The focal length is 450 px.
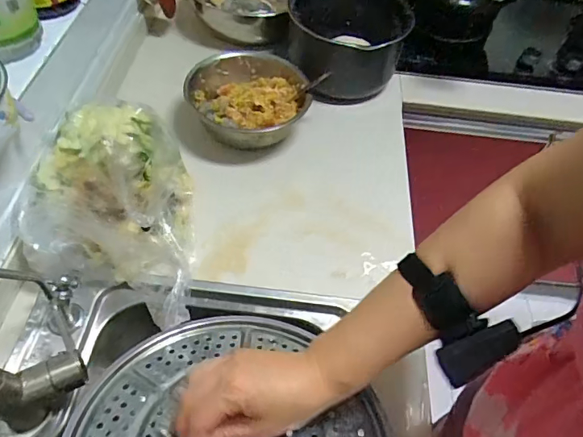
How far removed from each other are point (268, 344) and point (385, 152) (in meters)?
0.486

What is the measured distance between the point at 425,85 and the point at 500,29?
35.2cm

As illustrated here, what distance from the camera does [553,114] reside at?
96.6 centimetres

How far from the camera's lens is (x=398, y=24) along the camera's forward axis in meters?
1.037

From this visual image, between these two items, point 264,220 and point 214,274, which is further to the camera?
point 264,220

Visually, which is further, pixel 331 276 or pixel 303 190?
pixel 303 190

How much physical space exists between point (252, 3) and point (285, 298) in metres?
0.764

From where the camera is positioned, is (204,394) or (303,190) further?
(303,190)

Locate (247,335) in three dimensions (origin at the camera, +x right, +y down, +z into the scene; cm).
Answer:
(-5.0, 13.2, 51.1)

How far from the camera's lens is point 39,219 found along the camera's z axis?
22.02 inches

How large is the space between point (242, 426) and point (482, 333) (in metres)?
0.217

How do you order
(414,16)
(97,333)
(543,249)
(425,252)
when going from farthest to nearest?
(414,16), (97,333), (425,252), (543,249)

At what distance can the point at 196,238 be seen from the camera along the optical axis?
65.7 centimetres

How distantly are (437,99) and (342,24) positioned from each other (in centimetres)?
28.1

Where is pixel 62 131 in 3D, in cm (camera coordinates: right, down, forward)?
(-33.3, -12.7, 65.2)

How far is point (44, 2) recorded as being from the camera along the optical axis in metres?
0.676

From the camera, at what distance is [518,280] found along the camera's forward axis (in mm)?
370

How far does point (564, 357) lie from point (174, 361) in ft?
1.235

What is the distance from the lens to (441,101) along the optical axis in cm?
92.8

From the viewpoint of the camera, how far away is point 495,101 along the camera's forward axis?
3.124 feet

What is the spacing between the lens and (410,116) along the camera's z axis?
954mm

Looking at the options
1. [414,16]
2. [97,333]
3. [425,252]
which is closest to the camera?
[425,252]

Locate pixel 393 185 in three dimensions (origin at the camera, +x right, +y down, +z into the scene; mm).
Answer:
(183, -58, 806)
